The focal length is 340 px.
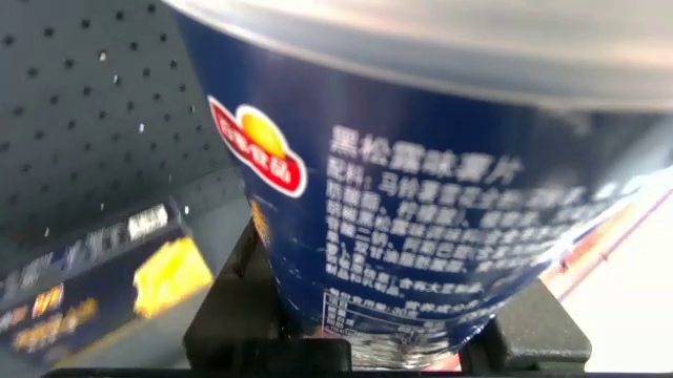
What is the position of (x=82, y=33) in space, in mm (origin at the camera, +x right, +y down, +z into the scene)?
(-188, -123, 258)

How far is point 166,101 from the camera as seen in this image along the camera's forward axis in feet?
1.073

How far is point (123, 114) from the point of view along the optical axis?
0.311 metres

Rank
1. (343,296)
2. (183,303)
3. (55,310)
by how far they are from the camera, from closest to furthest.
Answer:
1. (343,296)
2. (55,310)
3. (183,303)

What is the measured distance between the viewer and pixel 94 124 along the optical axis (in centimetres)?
30.1

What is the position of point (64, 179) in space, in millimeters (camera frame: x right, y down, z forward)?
(-246, -14, 315)

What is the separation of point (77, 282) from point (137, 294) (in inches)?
2.12

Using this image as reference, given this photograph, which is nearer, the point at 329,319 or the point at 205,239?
the point at 329,319

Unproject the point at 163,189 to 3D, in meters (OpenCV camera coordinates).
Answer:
(-0.188, -0.006, 0.384)

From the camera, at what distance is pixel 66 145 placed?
0.299 meters

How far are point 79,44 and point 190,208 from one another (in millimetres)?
208

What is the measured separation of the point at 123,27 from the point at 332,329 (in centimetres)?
30.3

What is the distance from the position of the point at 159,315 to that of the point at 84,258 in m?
0.102

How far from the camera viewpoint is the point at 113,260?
27.5 cm

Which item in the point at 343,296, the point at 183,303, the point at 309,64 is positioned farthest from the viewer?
the point at 183,303

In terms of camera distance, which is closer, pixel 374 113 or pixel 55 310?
pixel 374 113

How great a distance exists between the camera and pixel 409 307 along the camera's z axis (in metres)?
0.061

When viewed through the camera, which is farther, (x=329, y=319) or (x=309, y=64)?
(x=329, y=319)

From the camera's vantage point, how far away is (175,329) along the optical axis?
13.03 inches

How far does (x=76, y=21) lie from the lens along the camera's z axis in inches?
9.93

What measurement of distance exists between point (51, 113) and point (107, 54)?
2.64 inches

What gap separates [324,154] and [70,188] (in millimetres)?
373

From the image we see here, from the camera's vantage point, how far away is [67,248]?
0.899ft
